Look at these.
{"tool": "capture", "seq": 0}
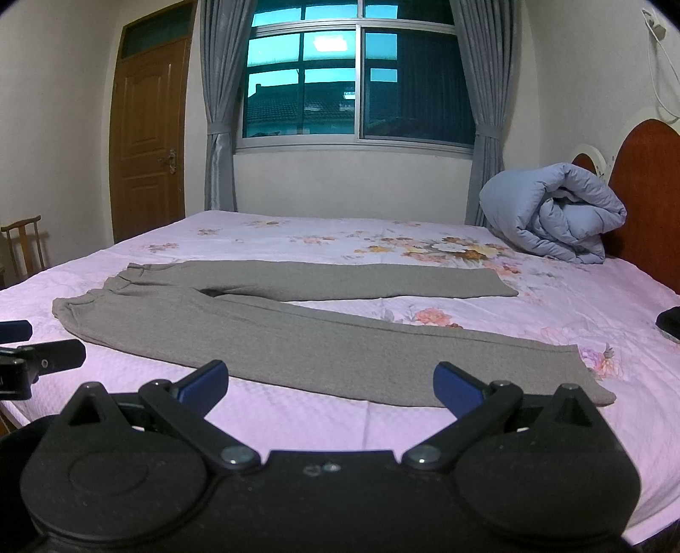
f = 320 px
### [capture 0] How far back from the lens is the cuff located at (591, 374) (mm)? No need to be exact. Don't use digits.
Three hundred twelve millimetres.

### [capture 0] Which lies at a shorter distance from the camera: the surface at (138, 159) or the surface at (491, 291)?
The surface at (491, 291).

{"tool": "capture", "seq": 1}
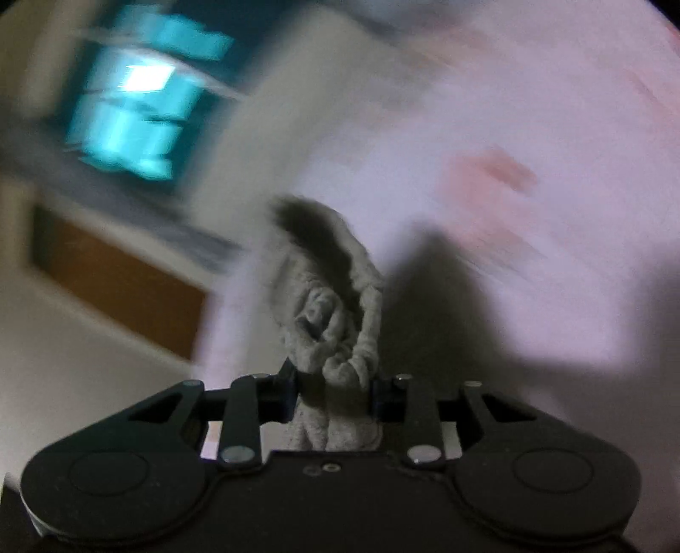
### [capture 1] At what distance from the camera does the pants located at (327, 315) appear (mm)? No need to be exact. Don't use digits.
One hundred thirty-two millimetres.

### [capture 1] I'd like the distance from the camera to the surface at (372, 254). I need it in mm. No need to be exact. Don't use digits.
Three hundred fifty-eight millimetres.

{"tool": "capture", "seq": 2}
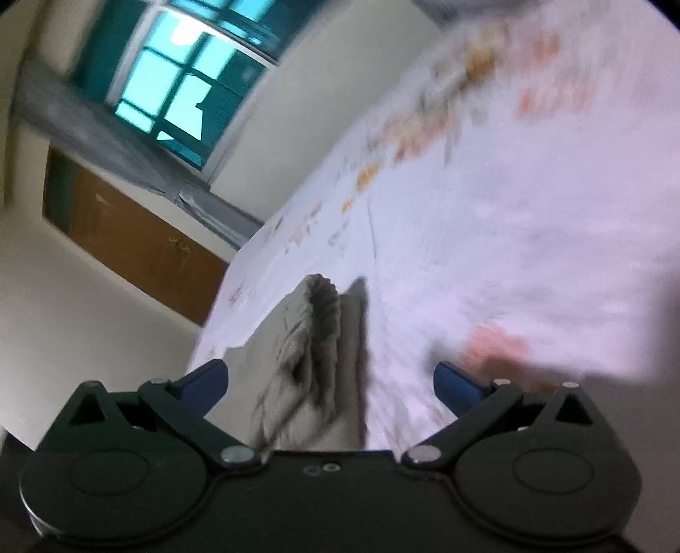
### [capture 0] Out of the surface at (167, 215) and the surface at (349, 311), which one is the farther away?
The surface at (167, 215).

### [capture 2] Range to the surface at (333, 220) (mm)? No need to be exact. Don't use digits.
Five hundred seventy-nine millimetres.

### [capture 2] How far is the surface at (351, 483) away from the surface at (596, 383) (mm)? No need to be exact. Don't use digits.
One hundred thirty-five millimetres.

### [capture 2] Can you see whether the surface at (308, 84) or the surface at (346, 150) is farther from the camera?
The surface at (308, 84).

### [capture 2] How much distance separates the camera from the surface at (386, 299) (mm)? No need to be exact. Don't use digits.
Three hundred two millimetres.

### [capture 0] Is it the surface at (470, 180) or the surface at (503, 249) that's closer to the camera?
The surface at (503, 249).

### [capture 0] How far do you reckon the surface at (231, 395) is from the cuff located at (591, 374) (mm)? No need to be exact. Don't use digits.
Four hundred fifty-five millimetres.

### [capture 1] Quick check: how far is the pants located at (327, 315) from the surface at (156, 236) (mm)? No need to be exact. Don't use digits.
Two thousand ninety-four millimetres.

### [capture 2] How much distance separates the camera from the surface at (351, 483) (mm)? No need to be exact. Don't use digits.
Fifty-one millimetres.

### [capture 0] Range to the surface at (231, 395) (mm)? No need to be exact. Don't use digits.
Three hundred four millimetres.

